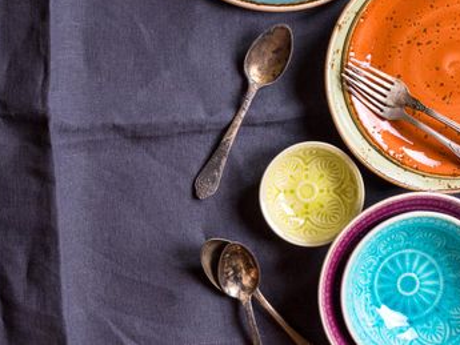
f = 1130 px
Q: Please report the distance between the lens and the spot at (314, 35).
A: That's 0.917 m.
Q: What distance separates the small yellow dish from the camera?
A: Estimated at 0.901 m.
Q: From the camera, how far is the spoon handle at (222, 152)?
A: That's 0.904 m.
